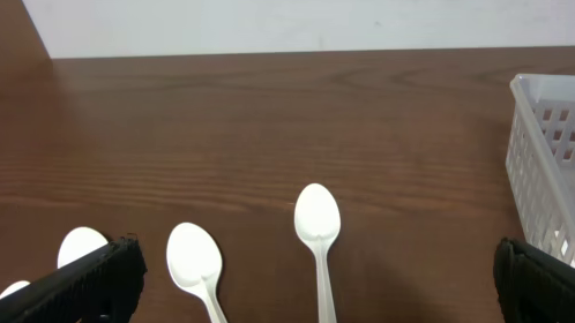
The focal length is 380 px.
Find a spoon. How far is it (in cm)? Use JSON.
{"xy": [192, 252], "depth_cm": 29.0}
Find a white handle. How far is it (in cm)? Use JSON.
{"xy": [326, 305], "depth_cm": 25.6}
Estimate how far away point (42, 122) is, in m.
0.485
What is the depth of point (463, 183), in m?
0.347
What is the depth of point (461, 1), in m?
0.546
